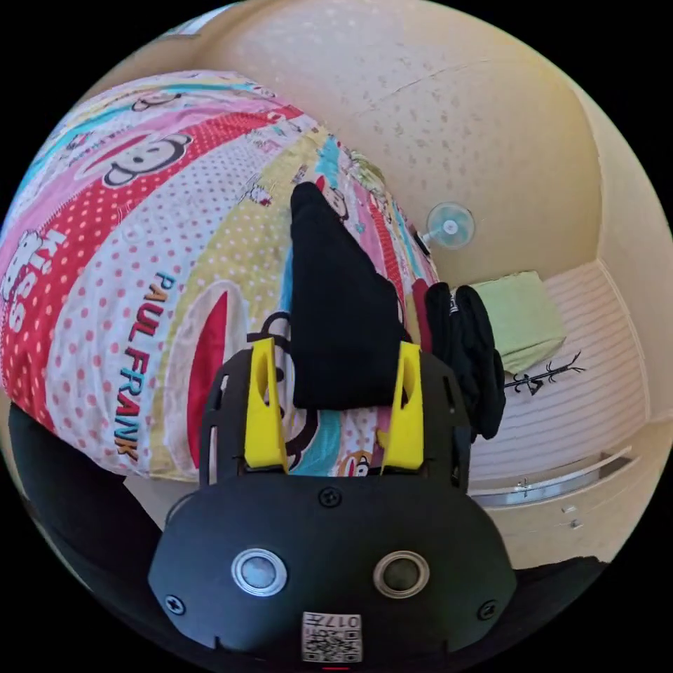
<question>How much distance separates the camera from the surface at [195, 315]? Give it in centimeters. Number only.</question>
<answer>14.4</answer>
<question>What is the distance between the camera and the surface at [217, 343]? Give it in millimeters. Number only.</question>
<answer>155</answer>
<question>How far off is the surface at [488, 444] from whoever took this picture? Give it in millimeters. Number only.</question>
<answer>1632</answer>
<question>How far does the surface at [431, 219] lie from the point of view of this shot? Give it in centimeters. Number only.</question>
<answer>116.4</answer>
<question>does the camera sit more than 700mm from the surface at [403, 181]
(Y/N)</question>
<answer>Y</answer>
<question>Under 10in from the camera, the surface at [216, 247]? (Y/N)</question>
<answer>Y</answer>
